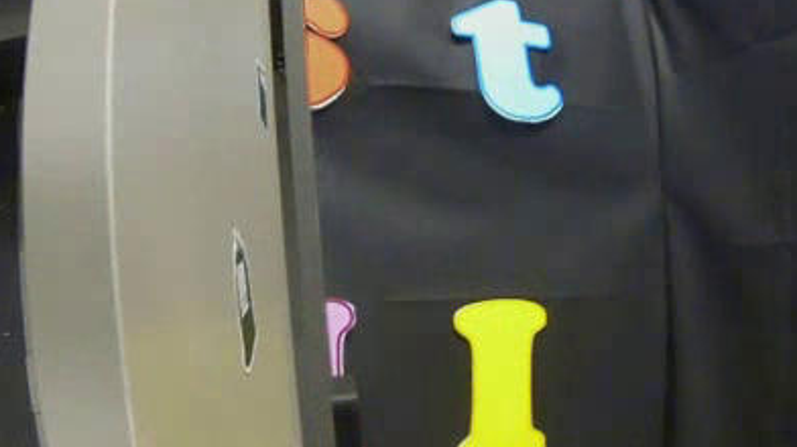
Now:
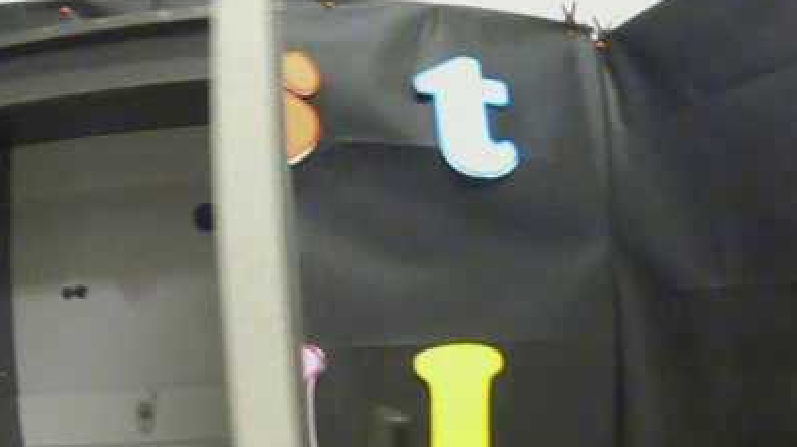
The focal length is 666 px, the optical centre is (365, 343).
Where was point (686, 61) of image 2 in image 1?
[736, 8]
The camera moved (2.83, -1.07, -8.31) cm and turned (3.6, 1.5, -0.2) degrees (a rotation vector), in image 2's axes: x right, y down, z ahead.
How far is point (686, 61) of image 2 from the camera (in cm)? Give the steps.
Same point in image 1: (736, 8)
Lens distortion: too large to triangulate
Estimated depth ≈ 95.6 cm
